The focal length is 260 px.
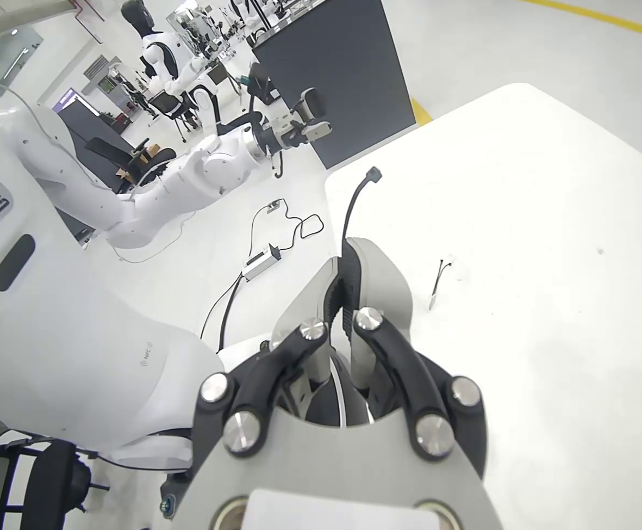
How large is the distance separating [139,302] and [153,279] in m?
0.233

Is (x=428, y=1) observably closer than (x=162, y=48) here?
No

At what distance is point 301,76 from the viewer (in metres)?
1.503

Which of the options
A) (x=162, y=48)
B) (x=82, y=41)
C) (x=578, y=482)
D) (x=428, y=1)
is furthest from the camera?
(x=82, y=41)

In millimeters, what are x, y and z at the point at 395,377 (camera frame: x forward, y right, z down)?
(72, 21, 31)

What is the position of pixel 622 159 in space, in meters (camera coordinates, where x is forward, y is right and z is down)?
(0.391, 0.523, -0.183)

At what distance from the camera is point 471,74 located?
6.017ft

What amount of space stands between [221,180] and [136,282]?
8.917ft

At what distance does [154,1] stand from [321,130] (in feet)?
20.208

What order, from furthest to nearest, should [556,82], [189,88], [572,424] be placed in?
1. [189,88]
2. [556,82]
3. [572,424]

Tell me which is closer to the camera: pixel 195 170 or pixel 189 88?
pixel 195 170

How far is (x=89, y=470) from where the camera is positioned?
1.535 metres

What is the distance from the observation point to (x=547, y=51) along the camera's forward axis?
1.570 metres

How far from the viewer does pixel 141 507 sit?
1.345 m

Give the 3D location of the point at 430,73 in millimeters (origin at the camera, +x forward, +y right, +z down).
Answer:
(2116, 957, -1659)

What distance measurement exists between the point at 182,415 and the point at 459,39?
3281 millimetres

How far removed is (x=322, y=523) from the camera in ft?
0.152

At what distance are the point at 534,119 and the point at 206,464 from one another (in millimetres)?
771

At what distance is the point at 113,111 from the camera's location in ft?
15.942

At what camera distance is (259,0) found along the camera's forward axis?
8.692 ft

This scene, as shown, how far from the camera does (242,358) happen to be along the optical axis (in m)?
0.993

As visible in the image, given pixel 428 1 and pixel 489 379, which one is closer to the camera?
pixel 489 379

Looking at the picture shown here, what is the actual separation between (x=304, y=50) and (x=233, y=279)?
1511mm
